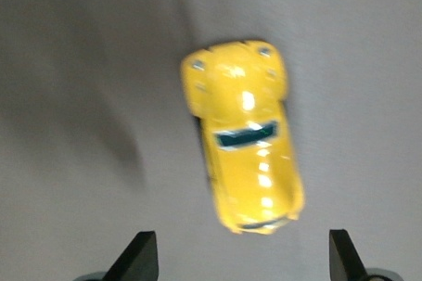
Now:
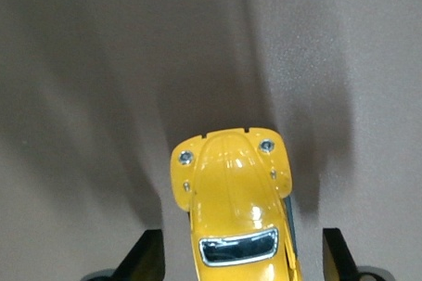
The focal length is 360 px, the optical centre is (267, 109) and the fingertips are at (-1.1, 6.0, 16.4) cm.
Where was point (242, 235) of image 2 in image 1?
[250, 126]
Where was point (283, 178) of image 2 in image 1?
[280, 78]
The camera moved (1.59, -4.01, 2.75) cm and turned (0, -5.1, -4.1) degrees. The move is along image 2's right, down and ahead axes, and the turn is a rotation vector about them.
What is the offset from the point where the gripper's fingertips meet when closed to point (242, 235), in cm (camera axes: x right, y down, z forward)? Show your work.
In image 1: (250, 126)
Lens distortion: small
Without the rotation = (250, 126) rotated by (0, 5.1, 4.1) degrees = (281, 126)
Parallax in y = 126 - 235 = -109 px
Pixels from centre = 126 - 109 = 17 px
Depth = (focal length · move down - pixels from centre · move ahead) / parallax = (360 · (-4.01) - 17 · 2.75) / (-109) = (-1443.6 - 46.75) / (-109) = -1490.35 / (-109) = 13.7 cm
Right of the camera = (x - centre x) · depth / focal length = (242 - 267) · 13.7 / 360 = -1.0 cm
Down from the camera = (y - centre y) · depth / focal length = (235 - 109) · 13.7 / 360 = 4.8 cm
From the fingertips = (right, down, depth) - fingertips = (-1.0, 4.8, 13.7) - (-1.1, 6.0, 16.4) = (0.1, -1.2, -2.7) cm
If I closed now, would that point be between the fingertips? maybe
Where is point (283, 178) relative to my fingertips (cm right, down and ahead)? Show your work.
In image 1: (280, 78)
Lens distortion: small
Without the rotation = (280, 78) rotated by (0, 5.1, 4.1) degrees = (314, 80)
Parallax in y = 80 - 178 = -98 px
Pixels from centre = 80 - 109 = -29 px
Depth = (focal length · move down - pixels from centre · move ahead) / parallax = (360 · (-4.01) - (-29) · 2.75) / (-98) = (-1443.6 - (-79.75)) / (-98) = -1363.85 / (-98) = 13.9 cm
Right of the camera = (x - centre x) · depth / focal length = (283 - 267) · 13.9 / 360 = 0.6 cm
Down from the camera = (y - centre y) · depth / focal length = (178 - 109) · 13.9 / 360 = 2.7 cm
From the fingertips = (right, down, depth) - fingertips = (0.6, 2.7, 13.9) - (-1.1, 6.0, 16.4) = (1.7, -3.3, -2.5) cm
If I closed now, would that point be between the fingertips? no
